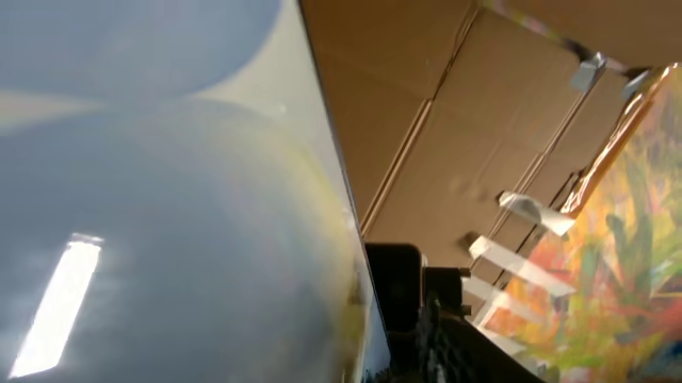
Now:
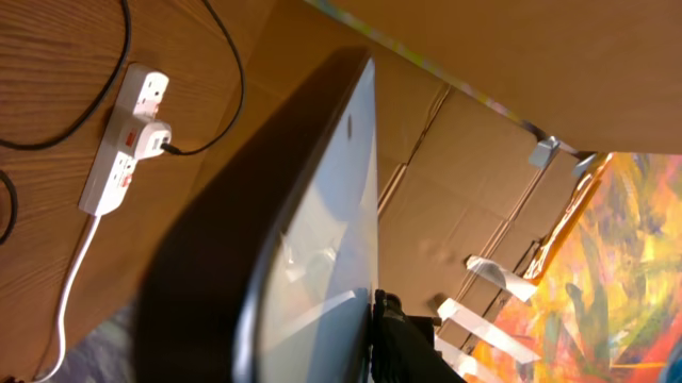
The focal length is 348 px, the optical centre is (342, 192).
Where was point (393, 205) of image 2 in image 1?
[419, 146]
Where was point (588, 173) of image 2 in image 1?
[639, 94]
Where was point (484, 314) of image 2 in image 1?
[518, 250]
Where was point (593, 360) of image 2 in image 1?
[632, 290]
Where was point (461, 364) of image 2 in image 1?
[495, 299]
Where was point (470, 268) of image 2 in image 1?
[503, 205]
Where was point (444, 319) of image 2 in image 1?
[476, 257]
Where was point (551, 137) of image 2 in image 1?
[596, 55]
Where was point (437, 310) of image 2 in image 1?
[468, 248]
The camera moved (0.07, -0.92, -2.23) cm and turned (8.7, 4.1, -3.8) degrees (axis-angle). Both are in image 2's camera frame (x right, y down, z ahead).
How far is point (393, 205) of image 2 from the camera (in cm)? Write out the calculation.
In image 1: (419, 146)
Lens distortion: small
Without the rotation = (419, 146) rotated by (-8.7, -4.1, 3.8) degrees = (394, 204)
Shift in x = 394 − 393 = 1 px, too small to triangulate
Depth by eye ≈ 86.0 cm
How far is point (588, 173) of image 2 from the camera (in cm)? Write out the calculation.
In image 1: (639, 94)
Lens distortion: small
Without the rotation = (639, 94) rotated by (-8.7, -4.1, 3.8) degrees = (595, 170)
Shift in x = 595 − 588 = 7 px, too small to triangulate
Depth by eye ≈ 84.1 cm
